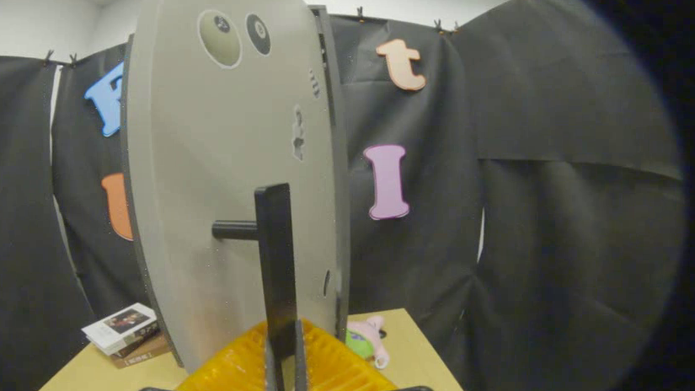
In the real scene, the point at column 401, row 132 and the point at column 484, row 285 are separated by 0.754 metres, point to point.
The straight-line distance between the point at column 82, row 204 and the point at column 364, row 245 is 1.124 metres.
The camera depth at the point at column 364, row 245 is 0.955 metres.
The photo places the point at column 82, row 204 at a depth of 0.714 metres.
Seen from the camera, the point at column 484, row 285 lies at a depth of 0.988 metres.
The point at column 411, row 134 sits 0.944 metres from the camera.
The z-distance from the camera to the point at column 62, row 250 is 0.674 metres.
